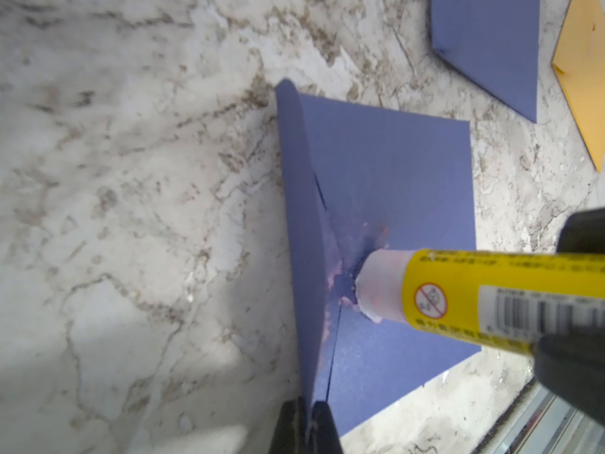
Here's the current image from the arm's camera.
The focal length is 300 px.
**What do the fingertips have to move, sideways, up/down and forward/back, to reach the yellow glue stick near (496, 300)? Reply in plain English.**
I'd say 4.3 cm right, 4.7 cm up and 0.8 cm back.

**What translation, sideways and vertical only, points the jaws at the yellow envelope? Reply in plain English.**
Correction is 22.2 cm right and 10.0 cm up.

**would 34 cm of forward travel leave the gripper short of the yellow envelope
Reply YES or NO.**
NO

